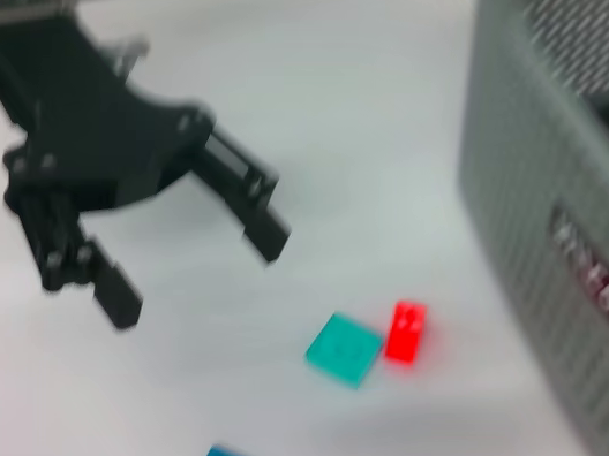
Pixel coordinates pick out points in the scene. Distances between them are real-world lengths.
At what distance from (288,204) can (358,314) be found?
0.306ft

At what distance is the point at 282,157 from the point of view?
470 mm

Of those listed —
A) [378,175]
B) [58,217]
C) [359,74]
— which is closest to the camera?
[58,217]

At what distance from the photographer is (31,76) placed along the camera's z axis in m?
0.282

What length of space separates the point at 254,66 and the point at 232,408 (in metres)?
0.284

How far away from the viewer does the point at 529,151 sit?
0.301 metres

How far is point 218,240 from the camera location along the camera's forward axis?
425 millimetres

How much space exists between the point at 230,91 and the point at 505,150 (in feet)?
0.817

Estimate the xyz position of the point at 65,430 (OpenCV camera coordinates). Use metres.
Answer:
(-0.120, 0.101, 0.350)

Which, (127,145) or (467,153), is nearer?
(127,145)

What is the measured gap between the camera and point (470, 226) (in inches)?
16.51

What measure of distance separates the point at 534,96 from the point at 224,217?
0.216 metres

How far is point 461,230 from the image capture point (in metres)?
0.418

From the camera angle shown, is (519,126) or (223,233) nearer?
(519,126)

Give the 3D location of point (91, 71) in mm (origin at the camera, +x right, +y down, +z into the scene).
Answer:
(-89, -65, 292)

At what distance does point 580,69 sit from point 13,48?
328 mm

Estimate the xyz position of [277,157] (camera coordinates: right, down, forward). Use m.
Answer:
(-0.018, -0.048, 0.470)

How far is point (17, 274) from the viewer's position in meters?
0.417

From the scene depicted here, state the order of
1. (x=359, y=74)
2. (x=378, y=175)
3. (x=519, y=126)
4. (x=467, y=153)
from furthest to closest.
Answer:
1. (x=359, y=74)
2. (x=378, y=175)
3. (x=467, y=153)
4. (x=519, y=126)

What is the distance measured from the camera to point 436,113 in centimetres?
48.9

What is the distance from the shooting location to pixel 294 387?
35.8 centimetres

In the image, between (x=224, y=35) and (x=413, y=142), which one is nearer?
(x=413, y=142)

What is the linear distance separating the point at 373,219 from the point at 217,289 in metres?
0.105
